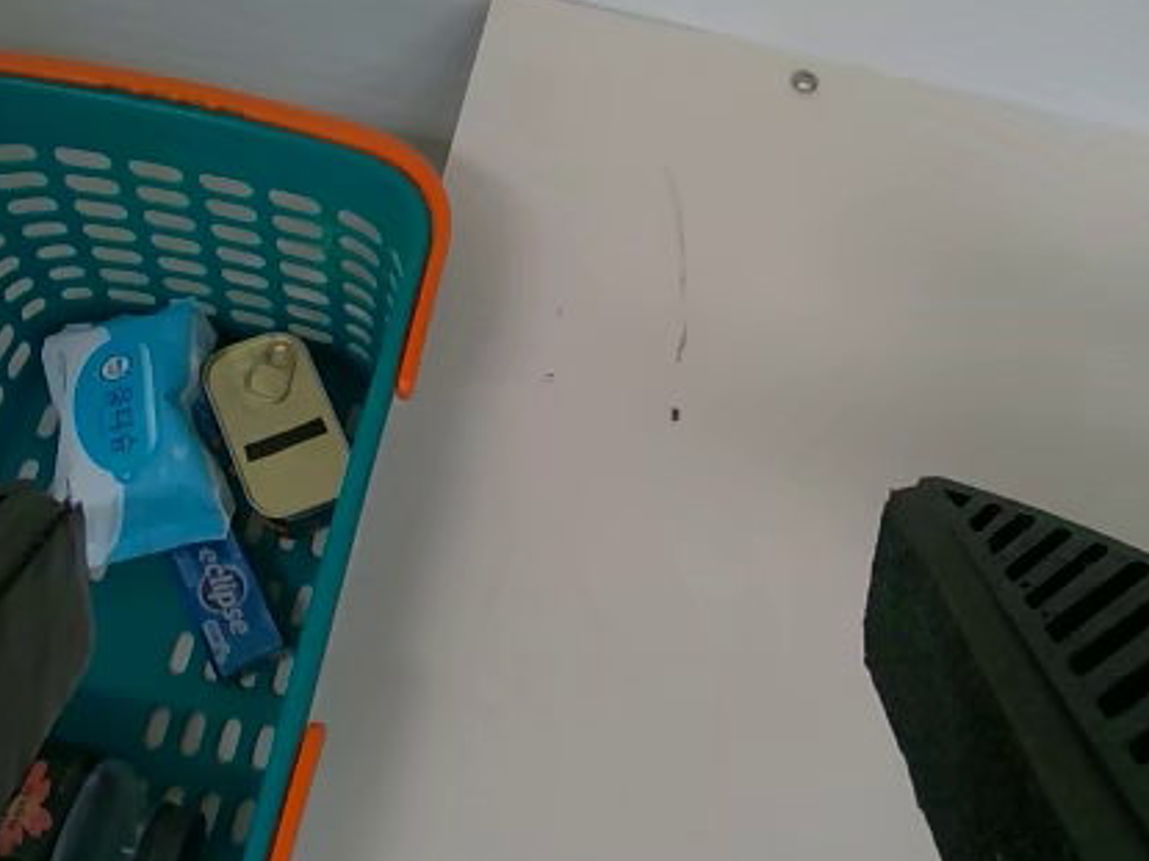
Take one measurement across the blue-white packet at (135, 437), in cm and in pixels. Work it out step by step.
Physical span ≈ 12.7 cm
Endpoints: (123, 316), (147, 553)
Span in the image = √((147 − 123)² + (553 − 316)²) = 238 px
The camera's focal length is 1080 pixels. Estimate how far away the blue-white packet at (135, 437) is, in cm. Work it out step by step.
Depth = focal length × physical span / span in the image = 1080 × 12.7 / 238 = 57.6 cm
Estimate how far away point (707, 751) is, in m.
0.43
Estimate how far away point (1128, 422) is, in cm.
51.2
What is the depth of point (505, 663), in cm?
43.5
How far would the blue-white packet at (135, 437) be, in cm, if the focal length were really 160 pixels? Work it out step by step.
Depth = focal length × physical span / span in the image = 160 × 12.7 / 238 = 8.5 cm
